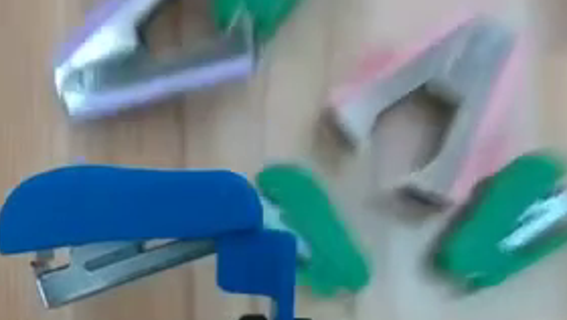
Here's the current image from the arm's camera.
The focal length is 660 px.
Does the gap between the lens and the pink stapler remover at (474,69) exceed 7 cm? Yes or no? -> yes
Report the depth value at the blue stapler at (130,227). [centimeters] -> 10 cm
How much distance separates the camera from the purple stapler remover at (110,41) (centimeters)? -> 18 cm
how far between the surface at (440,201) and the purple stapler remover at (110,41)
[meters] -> 0.09 m
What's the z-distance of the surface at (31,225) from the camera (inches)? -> 4 in
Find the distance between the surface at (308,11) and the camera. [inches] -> 8 in
